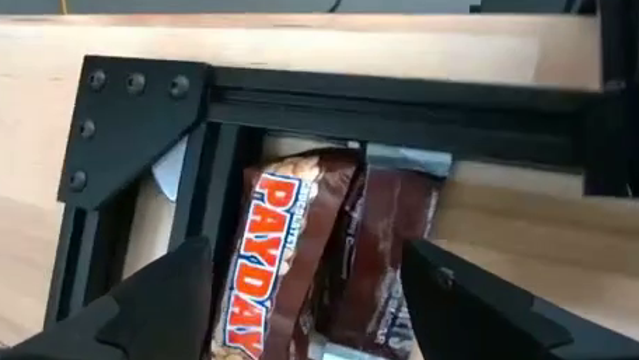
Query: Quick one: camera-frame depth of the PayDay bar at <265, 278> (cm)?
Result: 13.8 centimeters.
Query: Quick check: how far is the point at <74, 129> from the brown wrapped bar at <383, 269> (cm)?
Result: 13.1 centimeters.
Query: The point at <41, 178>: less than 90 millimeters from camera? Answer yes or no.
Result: No.
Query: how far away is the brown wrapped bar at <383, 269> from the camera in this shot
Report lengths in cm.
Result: 14.0 centimeters.
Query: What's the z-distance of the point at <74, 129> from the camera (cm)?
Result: 17.3 centimeters.
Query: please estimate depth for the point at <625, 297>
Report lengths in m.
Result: 0.131 meters.
